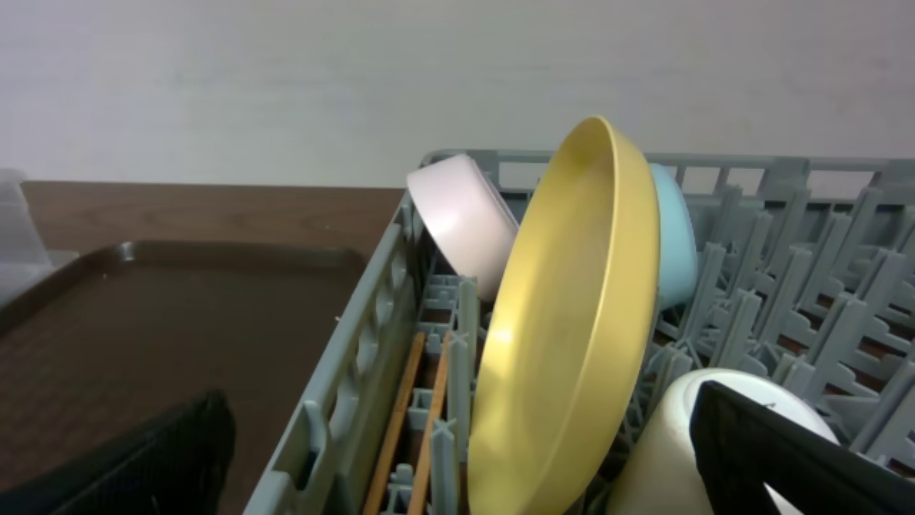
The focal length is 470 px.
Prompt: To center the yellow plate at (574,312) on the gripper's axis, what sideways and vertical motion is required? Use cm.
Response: Right by 6.2 cm and down by 5.7 cm.

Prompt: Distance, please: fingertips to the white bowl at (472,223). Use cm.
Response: 22.5 cm.

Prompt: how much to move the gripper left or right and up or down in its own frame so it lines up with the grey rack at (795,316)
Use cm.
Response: Right by 25.6 cm and down by 11.4 cm.

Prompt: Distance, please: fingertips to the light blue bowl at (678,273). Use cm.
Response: 24.5 cm.

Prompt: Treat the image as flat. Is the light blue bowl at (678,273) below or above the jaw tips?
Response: Above.

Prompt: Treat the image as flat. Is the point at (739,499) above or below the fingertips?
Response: Below.

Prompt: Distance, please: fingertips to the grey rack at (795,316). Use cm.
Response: 35.9 cm.

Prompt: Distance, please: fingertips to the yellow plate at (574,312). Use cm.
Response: 16.1 cm.

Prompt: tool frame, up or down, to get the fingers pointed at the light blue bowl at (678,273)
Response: Down.

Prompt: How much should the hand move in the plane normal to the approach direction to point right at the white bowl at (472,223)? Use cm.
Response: Right by 1.2 cm and down by 3.9 cm.

